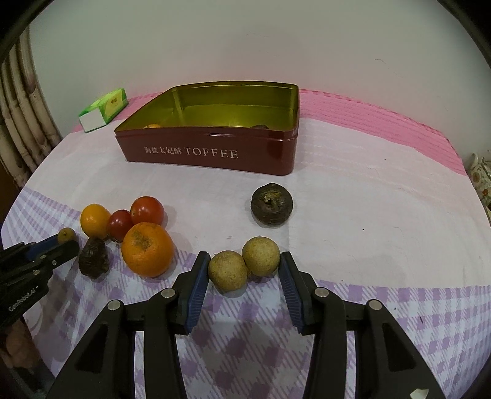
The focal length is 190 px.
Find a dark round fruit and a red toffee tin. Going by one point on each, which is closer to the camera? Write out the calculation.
Dark round fruit: pixel (271, 204), depth: about 14.2 cm
Red toffee tin: pixel (208, 152), depth: about 18.5 cm
Compare the depths: 14.2 < 18.5
Closer: dark round fruit
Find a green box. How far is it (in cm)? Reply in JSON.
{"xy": [104, 109], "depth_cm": 32.6}
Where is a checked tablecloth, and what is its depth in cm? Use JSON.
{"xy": [384, 199], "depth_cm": 16.0}
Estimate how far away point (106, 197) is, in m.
0.187
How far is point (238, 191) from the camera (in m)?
0.178
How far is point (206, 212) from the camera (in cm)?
16.4
